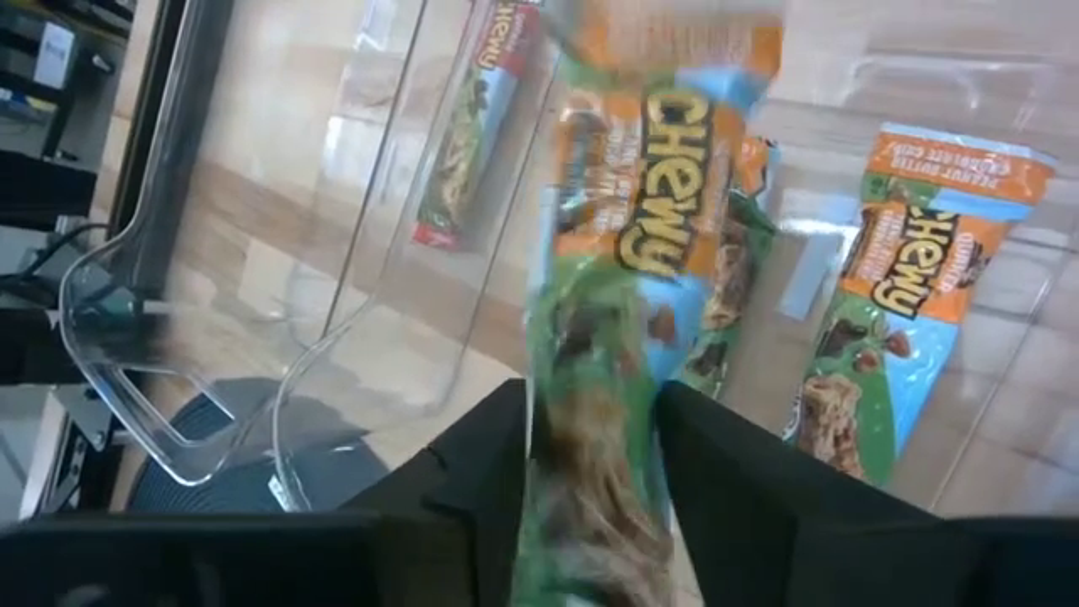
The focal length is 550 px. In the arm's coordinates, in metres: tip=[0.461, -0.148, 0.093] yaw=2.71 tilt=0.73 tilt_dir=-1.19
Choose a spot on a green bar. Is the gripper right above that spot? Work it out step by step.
Green bar: pixel (594, 442)
Going straight down, the gripper lands at: (596, 399)
Gap right in the picture ≈ 0.006 m
Gap up in the picture ≈ -0.007 m
Picture right, in the arm's axes = (cos(yaw), sin(yaw)) = (cos(2.71), sin(2.71)) = (-0.908, 0.418)
Picture up, in the arm's axes = (-sin(yaw), cos(yaw)) = (-0.418, -0.908)
Move = gap right × picture right + gap up × picture up = 0.006 × (-0.908, 0.418) + (-0.007) × (-0.418, -0.908) = (-0.003, 0.009) m
New position = tip + move = (0.461, -0.148) + (-0.003, 0.009) = (0.458, -0.139) m
Length of the move = √((-0.003)² + 0.009²) = 0.009 m
Lined up (within 0.02 m)? 0.009 < 0.02, so yes
